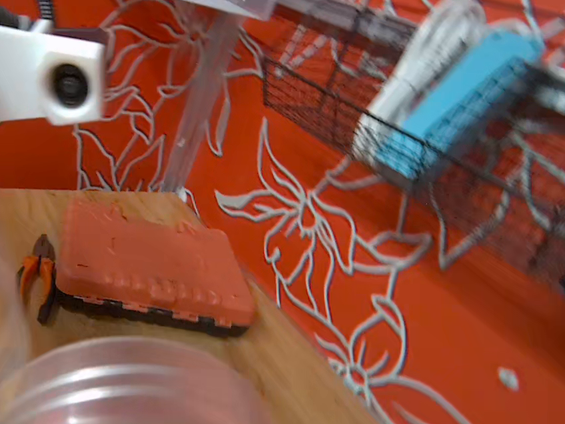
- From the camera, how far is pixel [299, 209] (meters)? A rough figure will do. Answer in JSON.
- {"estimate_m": 0.79}
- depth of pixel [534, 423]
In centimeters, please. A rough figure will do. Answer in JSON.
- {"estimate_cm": 59}
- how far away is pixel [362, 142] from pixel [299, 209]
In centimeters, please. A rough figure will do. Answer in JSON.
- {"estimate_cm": 28}
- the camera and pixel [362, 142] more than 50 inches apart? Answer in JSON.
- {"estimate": false}
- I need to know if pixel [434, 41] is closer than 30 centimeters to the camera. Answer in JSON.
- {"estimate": false}
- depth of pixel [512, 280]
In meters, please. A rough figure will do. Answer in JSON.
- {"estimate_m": 0.61}
